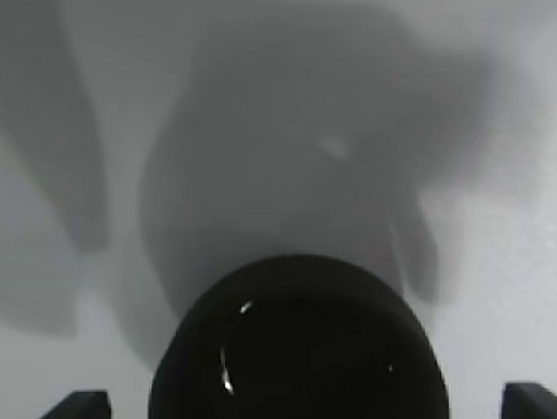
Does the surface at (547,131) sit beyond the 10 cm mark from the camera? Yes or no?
yes
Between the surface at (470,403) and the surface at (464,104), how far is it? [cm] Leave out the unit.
6.5
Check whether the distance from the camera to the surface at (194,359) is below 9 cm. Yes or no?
no
